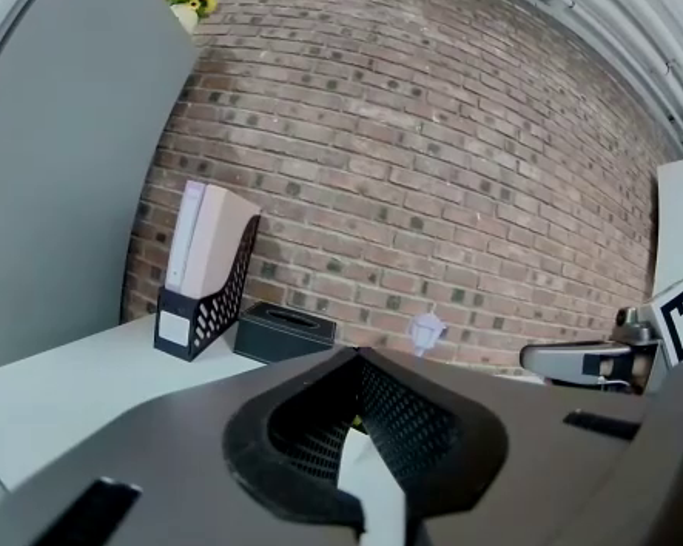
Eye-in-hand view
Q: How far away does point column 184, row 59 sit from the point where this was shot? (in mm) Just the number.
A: 437
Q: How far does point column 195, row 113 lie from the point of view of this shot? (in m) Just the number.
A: 0.58
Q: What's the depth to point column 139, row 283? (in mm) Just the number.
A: 648
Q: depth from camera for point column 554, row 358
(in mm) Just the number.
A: 165
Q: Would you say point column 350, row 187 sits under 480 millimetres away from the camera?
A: no
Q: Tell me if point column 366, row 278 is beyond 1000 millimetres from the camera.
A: no
